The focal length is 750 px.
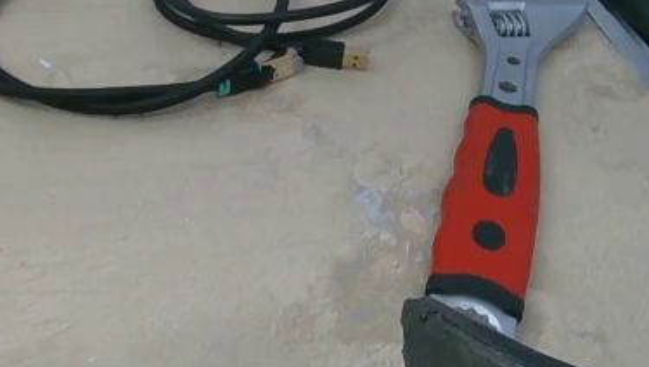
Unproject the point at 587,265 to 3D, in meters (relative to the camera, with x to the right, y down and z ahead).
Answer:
(0.099, 0.031, 0.309)

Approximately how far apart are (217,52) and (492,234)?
0.532 ft

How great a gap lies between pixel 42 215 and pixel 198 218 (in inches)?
2.49

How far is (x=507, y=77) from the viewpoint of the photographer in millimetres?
367

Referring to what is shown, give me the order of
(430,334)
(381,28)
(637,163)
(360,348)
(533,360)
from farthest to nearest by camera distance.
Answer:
1. (381,28)
2. (637,163)
3. (360,348)
4. (430,334)
5. (533,360)

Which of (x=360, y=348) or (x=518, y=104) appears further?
(x=518, y=104)

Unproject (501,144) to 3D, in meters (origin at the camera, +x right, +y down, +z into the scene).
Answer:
(0.071, -0.016, 0.326)

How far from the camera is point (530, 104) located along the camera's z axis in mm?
355

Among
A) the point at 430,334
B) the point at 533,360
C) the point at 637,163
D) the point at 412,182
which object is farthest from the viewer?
the point at 637,163

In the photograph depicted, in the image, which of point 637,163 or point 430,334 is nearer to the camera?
point 430,334

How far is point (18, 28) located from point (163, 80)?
8.8cm

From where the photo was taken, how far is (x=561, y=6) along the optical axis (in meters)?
0.405

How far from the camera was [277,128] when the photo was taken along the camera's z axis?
0.340 m

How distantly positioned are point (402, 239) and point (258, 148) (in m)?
0.074

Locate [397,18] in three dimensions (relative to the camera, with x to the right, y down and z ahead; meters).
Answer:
(0.036, -0.087, 0.407)

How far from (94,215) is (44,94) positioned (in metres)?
0.070

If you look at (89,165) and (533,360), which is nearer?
(533,360)

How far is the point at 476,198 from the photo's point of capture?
12.02 inches

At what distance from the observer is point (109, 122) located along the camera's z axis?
13.00 inches

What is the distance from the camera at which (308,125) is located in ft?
1.128

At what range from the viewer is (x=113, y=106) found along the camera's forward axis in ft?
1.077

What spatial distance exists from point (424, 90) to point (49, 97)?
6.92 inches

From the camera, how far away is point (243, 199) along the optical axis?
31.0cm
